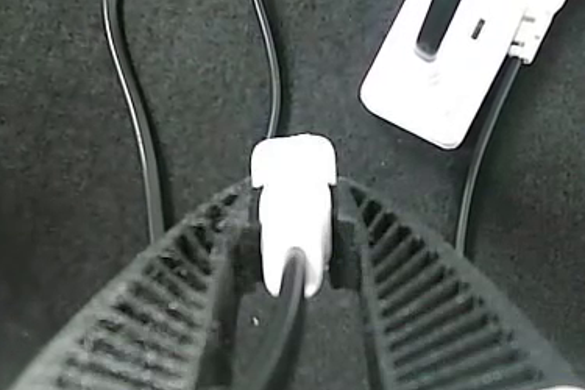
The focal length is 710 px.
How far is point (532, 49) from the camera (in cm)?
19.4
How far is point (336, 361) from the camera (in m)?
0.18
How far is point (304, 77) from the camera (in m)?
0.21
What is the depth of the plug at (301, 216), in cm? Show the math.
Actual size ≈ 1.2 cm
Opposite edges: (259, 216), (329, 216)
Size in the image = 329 − 259 = 70 px
Distance = focal length × actual size / size in the image = 710 × 1.2 / 70 = 12.2 cm
